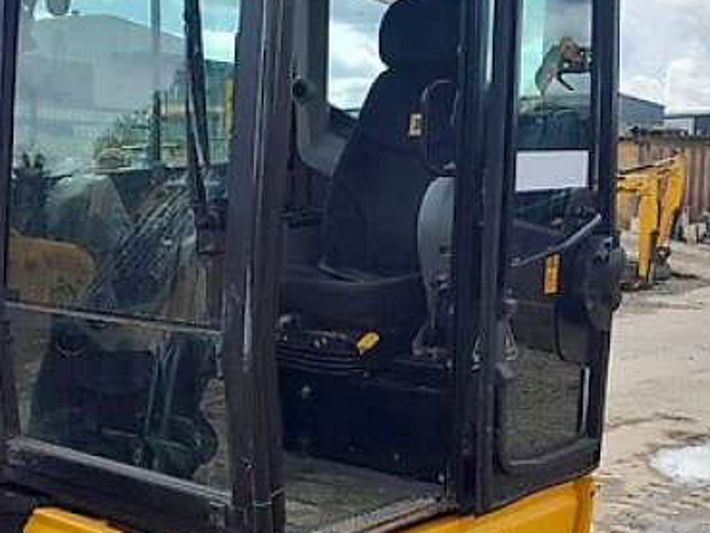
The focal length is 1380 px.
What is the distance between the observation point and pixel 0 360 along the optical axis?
304 cm

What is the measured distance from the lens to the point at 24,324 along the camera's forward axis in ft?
9.84

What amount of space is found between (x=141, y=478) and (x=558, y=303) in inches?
43.4

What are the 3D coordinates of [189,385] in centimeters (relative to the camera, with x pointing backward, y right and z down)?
(-274, -33, 24)

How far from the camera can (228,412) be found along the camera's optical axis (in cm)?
262

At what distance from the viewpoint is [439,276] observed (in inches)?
122

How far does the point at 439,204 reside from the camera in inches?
124

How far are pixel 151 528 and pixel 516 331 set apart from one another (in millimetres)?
935

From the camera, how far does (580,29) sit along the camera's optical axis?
337 cm

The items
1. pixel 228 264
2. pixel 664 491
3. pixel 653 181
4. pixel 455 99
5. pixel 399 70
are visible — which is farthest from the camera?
pixel 653 181

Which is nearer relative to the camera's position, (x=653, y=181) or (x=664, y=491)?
(x=664, y=491)

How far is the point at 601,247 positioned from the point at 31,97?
1392mm

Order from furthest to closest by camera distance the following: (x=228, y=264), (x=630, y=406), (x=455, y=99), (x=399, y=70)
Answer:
(x=630, y=406), (x=399, y=70), (x=455, y=99), (x=228, y=264)

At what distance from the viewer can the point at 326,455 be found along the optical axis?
11.5 ft

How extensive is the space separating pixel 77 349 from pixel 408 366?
805 millimetres

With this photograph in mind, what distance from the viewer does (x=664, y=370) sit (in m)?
11.3

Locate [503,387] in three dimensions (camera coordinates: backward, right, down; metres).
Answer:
(-3.09, 0.32, 0.27)

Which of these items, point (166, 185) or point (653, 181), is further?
point (653, 181)

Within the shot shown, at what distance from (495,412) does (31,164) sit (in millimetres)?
1151

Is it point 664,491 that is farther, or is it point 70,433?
point 664,491

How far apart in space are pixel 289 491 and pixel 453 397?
43 centimetres

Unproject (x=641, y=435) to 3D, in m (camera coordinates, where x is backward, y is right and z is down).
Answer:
(-8.62, 1.74, 1.04)

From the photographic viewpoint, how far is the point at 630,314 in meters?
15.2
